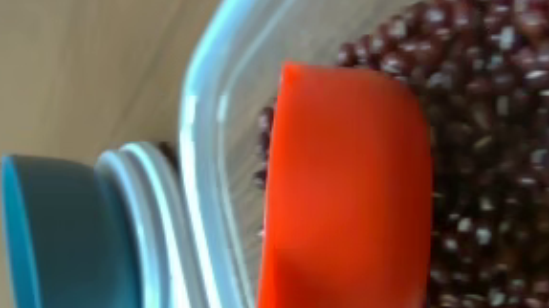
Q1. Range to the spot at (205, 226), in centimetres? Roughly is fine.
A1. Looks like 19 centimetres.

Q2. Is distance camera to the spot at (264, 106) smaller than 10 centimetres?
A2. No

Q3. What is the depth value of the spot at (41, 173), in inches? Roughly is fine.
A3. Estimated at 15 inches.

